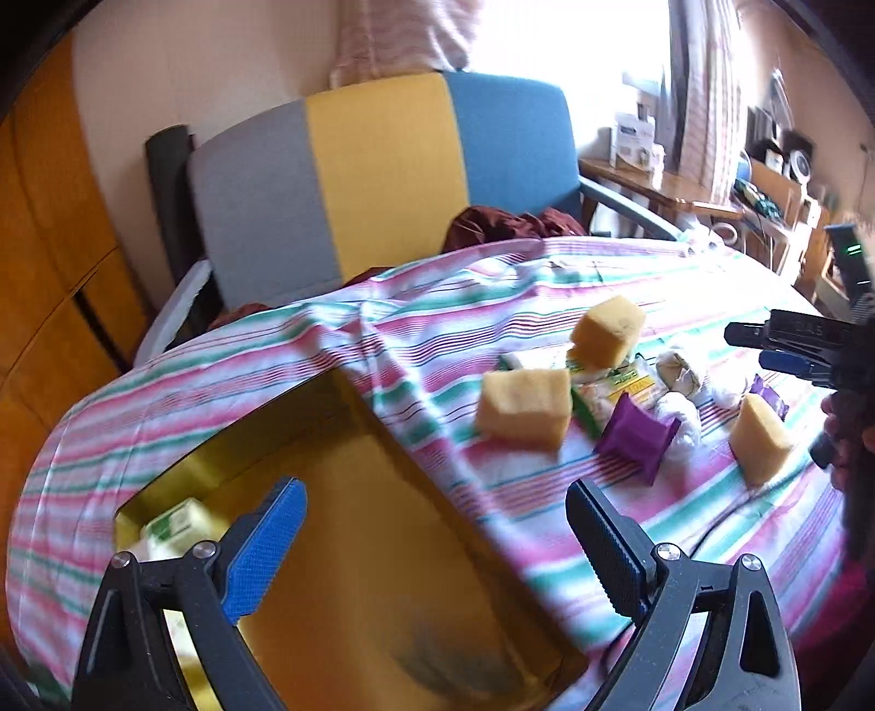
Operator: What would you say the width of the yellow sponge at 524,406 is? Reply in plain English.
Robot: About 64 millimeters, judging by the image.
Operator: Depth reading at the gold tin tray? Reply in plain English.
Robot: Close to 187 millimeters.
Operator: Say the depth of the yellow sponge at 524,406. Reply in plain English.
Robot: 223 millimeters, roughly.
